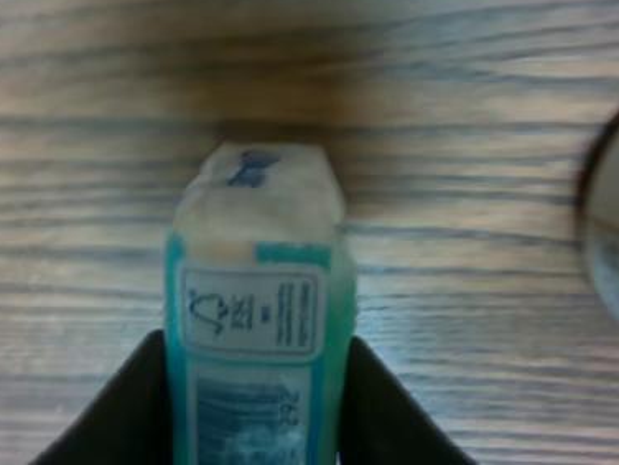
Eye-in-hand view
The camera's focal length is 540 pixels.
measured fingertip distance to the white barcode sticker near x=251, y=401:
2.4 centimeters
